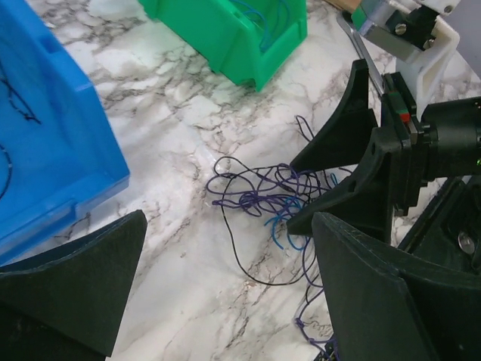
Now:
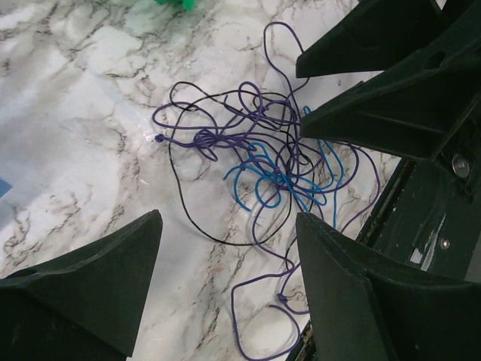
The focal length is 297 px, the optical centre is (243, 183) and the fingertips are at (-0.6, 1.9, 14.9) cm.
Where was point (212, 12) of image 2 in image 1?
[271, 95]
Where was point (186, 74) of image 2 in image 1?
[248, 134]
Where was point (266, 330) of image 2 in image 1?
[284, 348]
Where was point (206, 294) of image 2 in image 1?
[240, 303]
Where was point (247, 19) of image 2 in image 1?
[296, 103]
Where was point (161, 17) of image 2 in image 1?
[236, 94]
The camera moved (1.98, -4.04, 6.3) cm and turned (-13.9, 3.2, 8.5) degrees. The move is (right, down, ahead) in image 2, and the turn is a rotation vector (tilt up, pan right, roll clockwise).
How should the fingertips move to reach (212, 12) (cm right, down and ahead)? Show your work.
In image 1: (271, 95)
Lens distortion: small
With the camera's turn undone = (271, 95) rotated by (13.9, -3.2, -8.5) degrees = (236, 7)
Disparity in x = 236 - 212 = 24 px
Pixels from centre = 236 - 243 = -7 px
Depth = (focal length × move right - pixels from centre × move ahead) / disparity = (297 × 1.98 - (-7) × 6.3) / 24 = (588.06 - (-44.1)) / 24 = 632.16 / 24 = 26.3 cm
Right of the camera ≈ -2.8 cm
Down from the camera ≈ -15.3 cm
From the fingertips = (right, down, depth) - fingertips = (-2.8, -15.3, 26.3) - (-0.6, 1.9, 14.9) = (-2.2, -17.2, 11.4) cm
Is that point where the fingertips would close? no
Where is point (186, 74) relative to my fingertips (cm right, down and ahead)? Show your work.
In image 1: (248, 134)
Lens distortion: small
With the camera's turn undone = (248, 134) rotated by (13.9, -3.2, -8.5) degrees = (218, 56)
Disparity in x = 218 - 186 = 32 px
Pixels from centre = 218 - 243 = -25 px
Depth = (focal length × move right - pixels from centre × move ahead) / disparity = (297 × 1.98 - (-25) × 6.3) / 32 = (588.06 - (-157.5)) / 32 = 745.56 / 32 = 23.3 cm
Right of the camera = (x - centre x) × depth / focal length = (186 - 243) × 23.3 / 297 = -4.5 cm
Down from the camera = (y - centre y) × depth / focal length = (74 - 183) × 23.3 / 297 = -8.6 cm
From the fingertips = (right, down, depth) - fingertips = (-4.5, -8.6, 23.3) - (-0.6, 1.9, 14.9) = (-3.9, -10.5, 8.4) cm
Is that point where the fingertips would close? no
